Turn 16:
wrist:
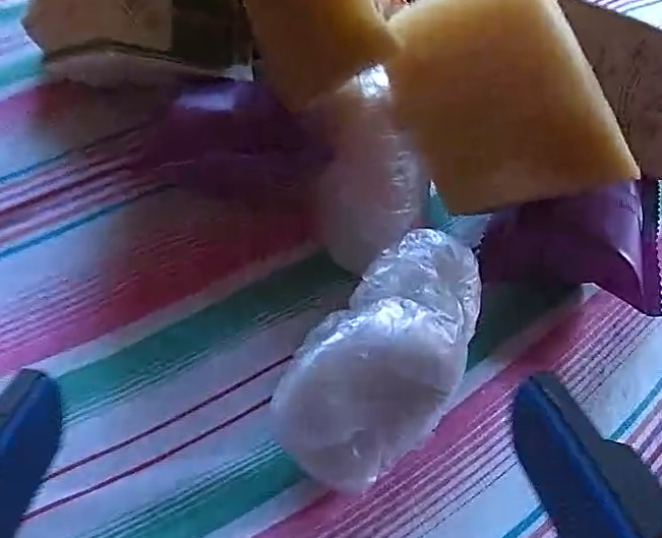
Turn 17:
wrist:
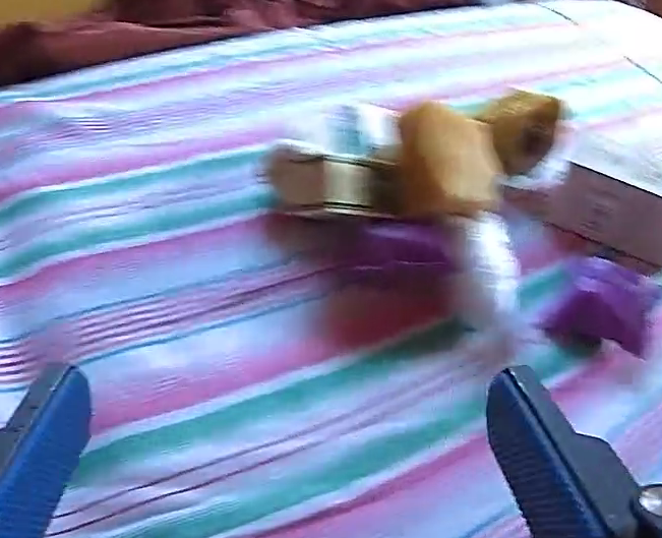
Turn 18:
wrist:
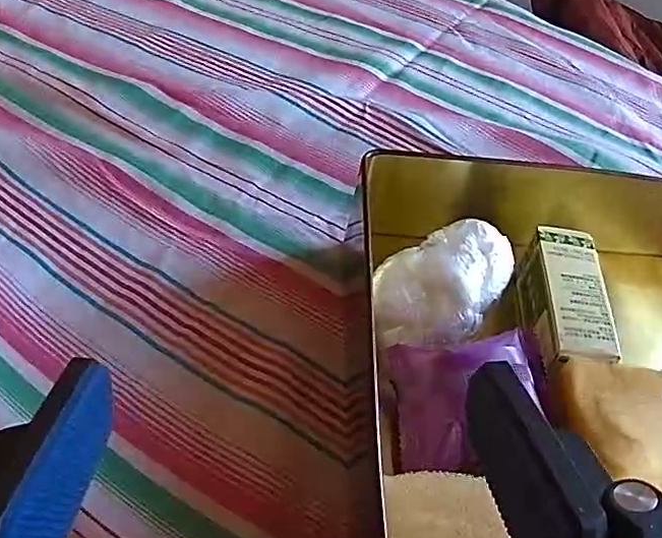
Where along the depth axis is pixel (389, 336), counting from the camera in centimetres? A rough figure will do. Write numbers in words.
twenty-four centimetres
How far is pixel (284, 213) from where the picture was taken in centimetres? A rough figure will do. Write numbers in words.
thirty centimetres
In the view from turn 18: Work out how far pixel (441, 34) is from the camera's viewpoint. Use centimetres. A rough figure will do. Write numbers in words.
forty-six centimetres
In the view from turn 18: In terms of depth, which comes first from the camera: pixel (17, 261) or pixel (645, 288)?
pixel (17, 261)
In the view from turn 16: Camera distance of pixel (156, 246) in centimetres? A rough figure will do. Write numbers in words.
nineteen centimetres
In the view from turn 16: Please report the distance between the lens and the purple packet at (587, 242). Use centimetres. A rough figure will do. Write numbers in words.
eighteen centimetres
